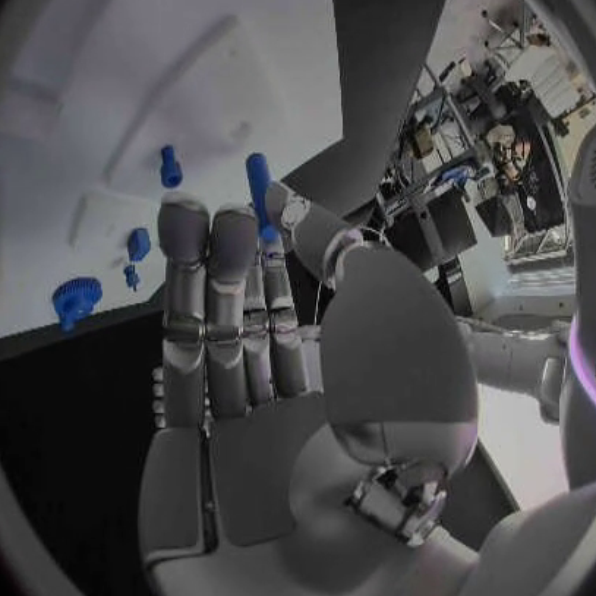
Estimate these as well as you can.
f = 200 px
The camera is separated from the spot at pixel x=337, y=109 by 5.9 inches.
The estimated distance from the spot at pixel x=388, y=210 to the spot at pixel x=337, y=109 is 41.1 inches.
Of the spot at pixel x=249, y=98 and the spot at pixel x=369, y=97, the one sitting further away is the spot at pixel x=369, y=97.
The image puts the spot at pixel x=215, y=202 at a depth of 7.6 inches.
In this image, the depth of the spot at pixel x=132, y=274 is roughly 6.5 inches.
The distance between the lens and the spot at pixel x=388, y=210 is 40.6 inches.
